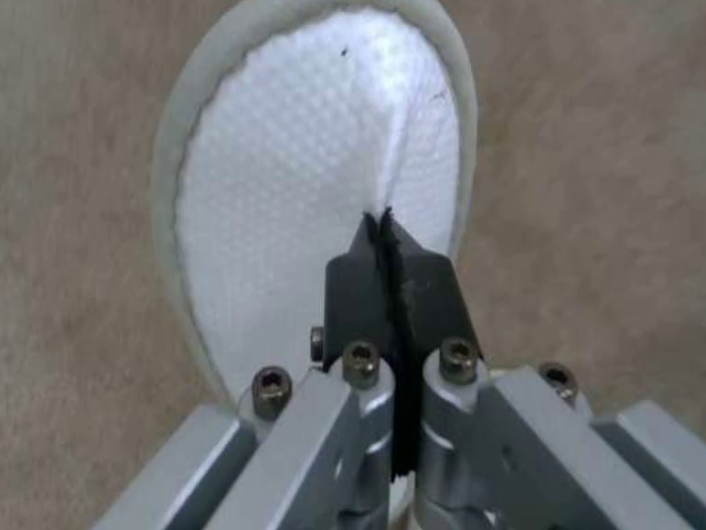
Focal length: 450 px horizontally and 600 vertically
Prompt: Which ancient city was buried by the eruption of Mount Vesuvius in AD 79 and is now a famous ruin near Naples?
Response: Pompeii

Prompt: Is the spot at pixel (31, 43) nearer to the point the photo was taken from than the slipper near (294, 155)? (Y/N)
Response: N

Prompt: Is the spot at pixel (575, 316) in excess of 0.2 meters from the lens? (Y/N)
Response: Y

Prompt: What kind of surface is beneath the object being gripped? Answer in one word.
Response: Carpet

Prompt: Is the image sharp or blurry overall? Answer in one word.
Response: Blurry

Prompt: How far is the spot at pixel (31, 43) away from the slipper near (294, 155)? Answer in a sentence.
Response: The straight-line distance between the spot at pixel (31, 43) and the slipper near (294, 155) is 0.284 meters.

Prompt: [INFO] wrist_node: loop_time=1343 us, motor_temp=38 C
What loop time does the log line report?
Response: The log line reports a loop time of 1343 us.

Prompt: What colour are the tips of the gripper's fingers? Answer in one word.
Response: Black

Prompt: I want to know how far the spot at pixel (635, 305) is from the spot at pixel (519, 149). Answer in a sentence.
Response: The distance from the spot at pixel (635, 305) to the spot at pixel (519, 149) is 0.136 meters.

